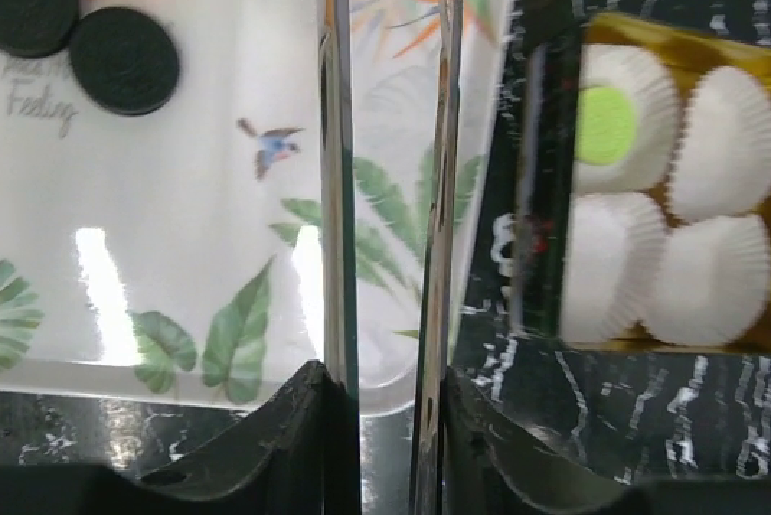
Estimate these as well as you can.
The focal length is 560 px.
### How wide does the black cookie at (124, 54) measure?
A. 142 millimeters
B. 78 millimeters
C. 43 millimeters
C.

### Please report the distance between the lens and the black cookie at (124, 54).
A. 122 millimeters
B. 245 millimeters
B.

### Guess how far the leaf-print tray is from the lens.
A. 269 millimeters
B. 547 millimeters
A.

